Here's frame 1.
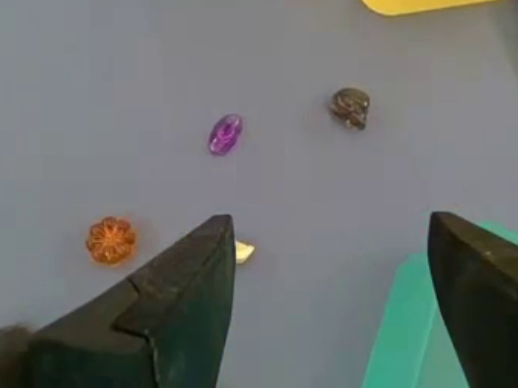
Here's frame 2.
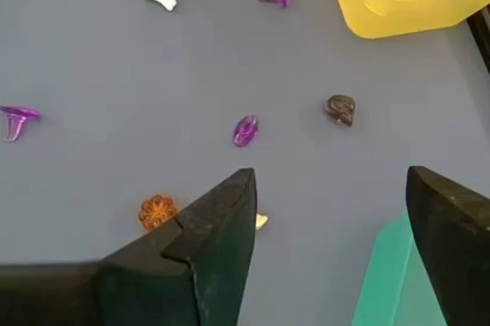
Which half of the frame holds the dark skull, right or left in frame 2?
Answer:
Right
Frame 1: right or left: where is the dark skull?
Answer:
Right
